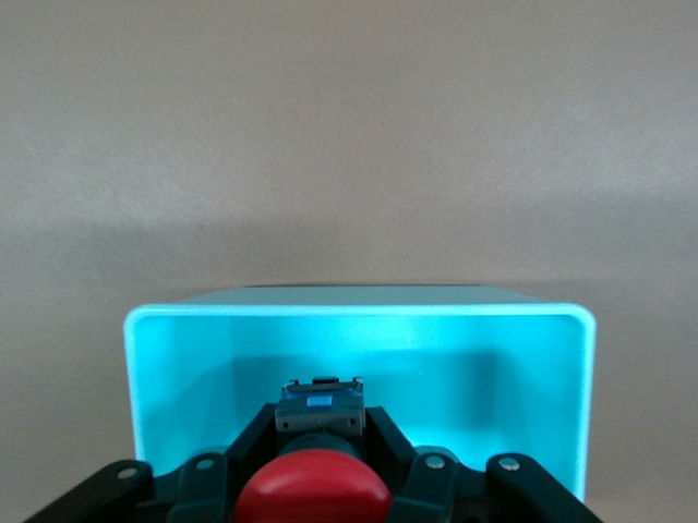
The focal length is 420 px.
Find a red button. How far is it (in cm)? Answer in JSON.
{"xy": [313, 490], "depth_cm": 9.5}
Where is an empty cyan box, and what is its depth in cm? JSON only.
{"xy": [360, 355], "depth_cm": 19.8}
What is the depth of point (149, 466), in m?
0.110
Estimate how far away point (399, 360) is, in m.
0.197
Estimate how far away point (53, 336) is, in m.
0.204
